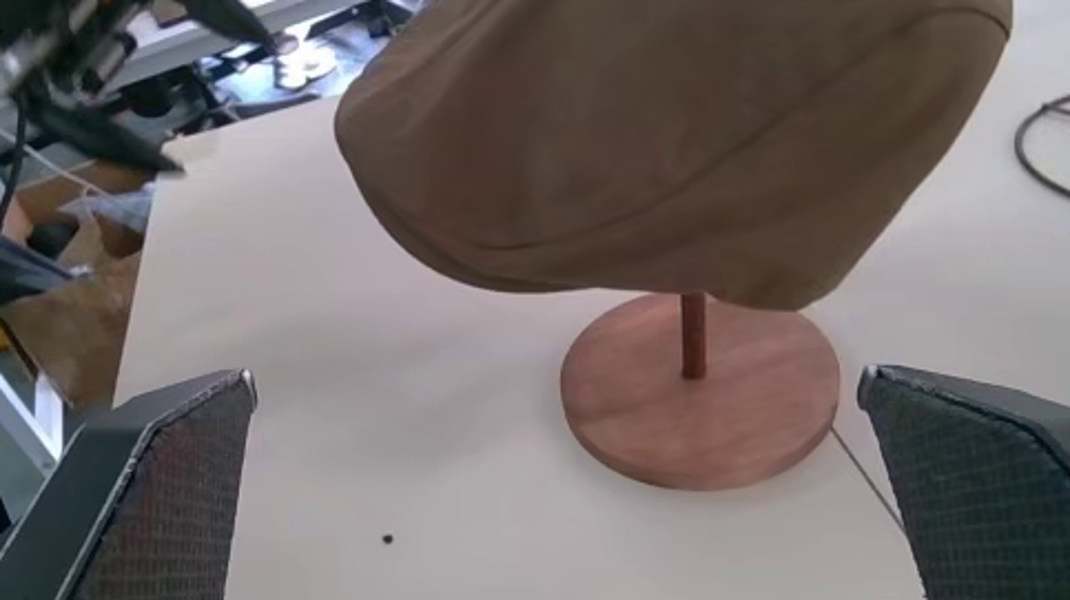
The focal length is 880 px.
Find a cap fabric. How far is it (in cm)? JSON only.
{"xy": [703, 76], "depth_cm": 27.9}
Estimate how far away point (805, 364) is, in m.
0.454
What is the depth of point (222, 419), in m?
0.092
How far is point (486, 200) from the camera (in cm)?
31.6
